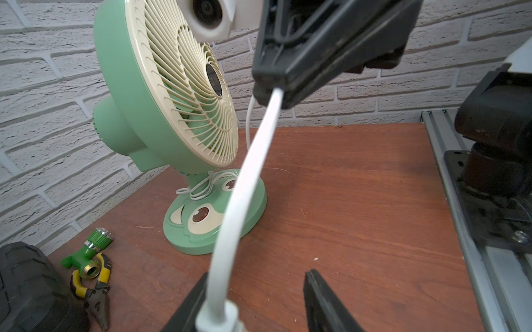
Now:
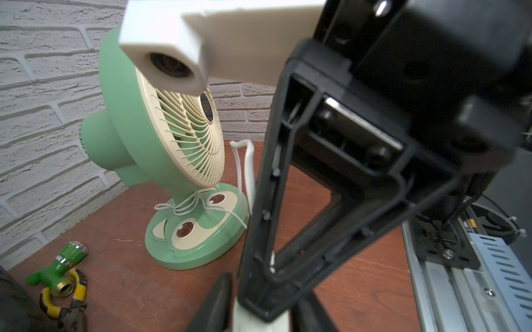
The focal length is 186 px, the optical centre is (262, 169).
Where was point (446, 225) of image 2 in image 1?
[511, 201]
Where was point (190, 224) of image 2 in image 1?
[206, 209]
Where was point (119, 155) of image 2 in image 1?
[131, 139]
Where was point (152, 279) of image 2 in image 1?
[170, 264]
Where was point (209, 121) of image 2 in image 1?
[218, 96]
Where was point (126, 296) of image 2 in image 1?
[145, 280]
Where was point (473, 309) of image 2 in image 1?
out of view
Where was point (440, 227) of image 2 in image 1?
[505, 204]
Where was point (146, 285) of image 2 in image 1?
[164, 269]
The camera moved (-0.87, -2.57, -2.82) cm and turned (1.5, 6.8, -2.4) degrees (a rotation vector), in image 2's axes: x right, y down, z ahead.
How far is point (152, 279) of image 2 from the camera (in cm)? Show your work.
In image 1: (170, 264)
Lens distortion: small, but non-square pixels can throw off triangulation
Depth ≈ 30.2 cm
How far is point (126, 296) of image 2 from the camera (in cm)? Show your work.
In image 1: (145, 280)
Lens distortion: small, but non-square pixels can throw off triangulation
Depth ≈ 28.6 cm
